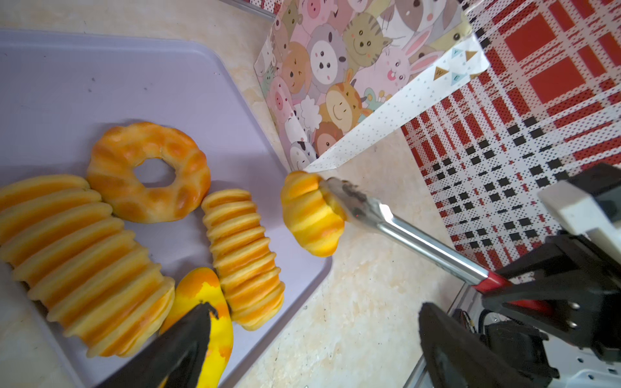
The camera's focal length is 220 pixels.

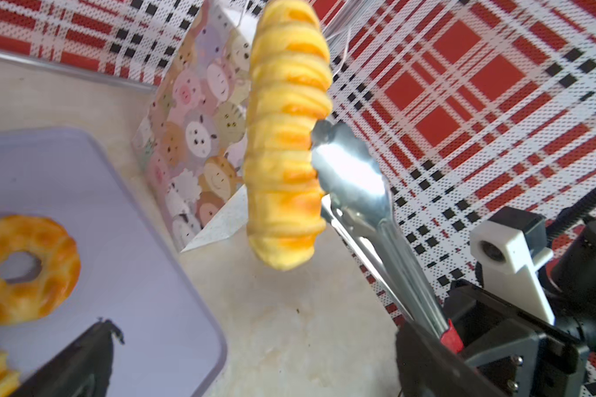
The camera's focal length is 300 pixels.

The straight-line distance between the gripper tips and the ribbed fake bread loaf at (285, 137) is 9 centimetres.
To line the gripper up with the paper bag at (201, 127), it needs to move 7 centimetres to the left.
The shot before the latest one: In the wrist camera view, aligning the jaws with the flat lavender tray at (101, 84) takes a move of 23 centimetres to the left and 8 centimetres up.
